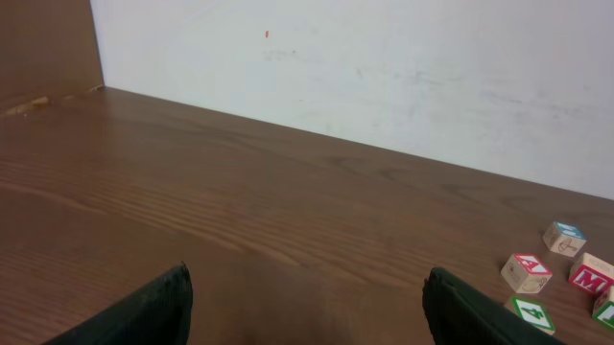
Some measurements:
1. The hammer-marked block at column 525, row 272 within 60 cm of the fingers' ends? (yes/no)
yes
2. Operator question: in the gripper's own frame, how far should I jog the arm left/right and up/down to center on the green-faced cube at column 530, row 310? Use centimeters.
20.0 cm right, 16.2 cm down
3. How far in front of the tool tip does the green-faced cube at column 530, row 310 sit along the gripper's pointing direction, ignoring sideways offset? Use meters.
0.125 m
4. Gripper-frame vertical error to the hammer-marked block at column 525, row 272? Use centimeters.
16.5 cm down
